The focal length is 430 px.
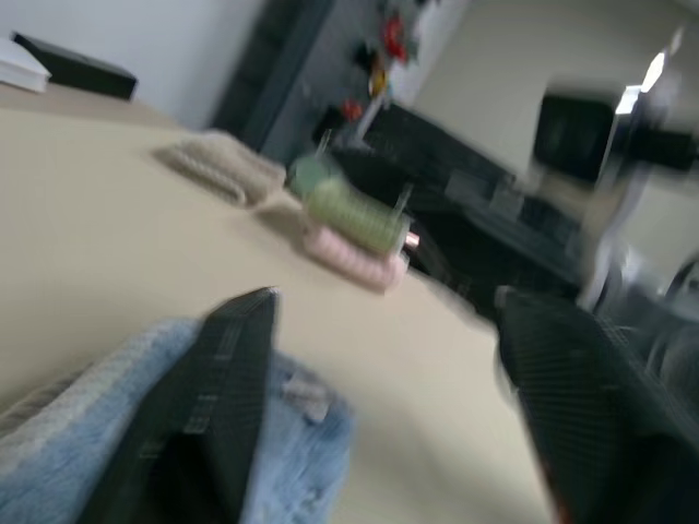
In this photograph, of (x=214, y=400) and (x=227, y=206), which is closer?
(x=214, y=400)

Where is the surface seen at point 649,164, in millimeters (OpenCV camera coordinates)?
(113, -38, 159)

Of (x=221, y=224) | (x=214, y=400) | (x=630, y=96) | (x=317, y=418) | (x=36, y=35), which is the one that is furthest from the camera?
(x=36, y=35)

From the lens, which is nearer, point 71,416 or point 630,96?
point 71,416

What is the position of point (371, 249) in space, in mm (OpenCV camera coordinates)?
(29, -19, 525)

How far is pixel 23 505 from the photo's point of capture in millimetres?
64

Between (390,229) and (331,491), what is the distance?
35.6 centimetres

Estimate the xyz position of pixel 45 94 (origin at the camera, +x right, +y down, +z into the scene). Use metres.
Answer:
(-0.359, -0.203, 0.505)

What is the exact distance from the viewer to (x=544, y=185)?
18.2 centimetres

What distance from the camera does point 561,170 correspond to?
0.175 metres

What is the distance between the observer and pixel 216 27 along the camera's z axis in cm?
92.8

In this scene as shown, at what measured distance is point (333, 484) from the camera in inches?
7.53

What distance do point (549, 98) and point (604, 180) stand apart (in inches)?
1.57

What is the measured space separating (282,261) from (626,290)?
0.320 metres

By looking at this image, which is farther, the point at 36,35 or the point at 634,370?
the point at 36,35

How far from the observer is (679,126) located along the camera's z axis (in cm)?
15.2

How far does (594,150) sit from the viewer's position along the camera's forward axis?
164 millimetres

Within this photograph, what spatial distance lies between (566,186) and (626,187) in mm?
21

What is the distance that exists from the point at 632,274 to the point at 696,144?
7.1 cm

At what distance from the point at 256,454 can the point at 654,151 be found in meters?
0.170

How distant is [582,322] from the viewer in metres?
0.078

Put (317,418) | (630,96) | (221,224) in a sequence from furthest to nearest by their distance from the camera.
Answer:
(221,224) > (317,418) > (630,96)

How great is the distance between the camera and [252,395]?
0.076m
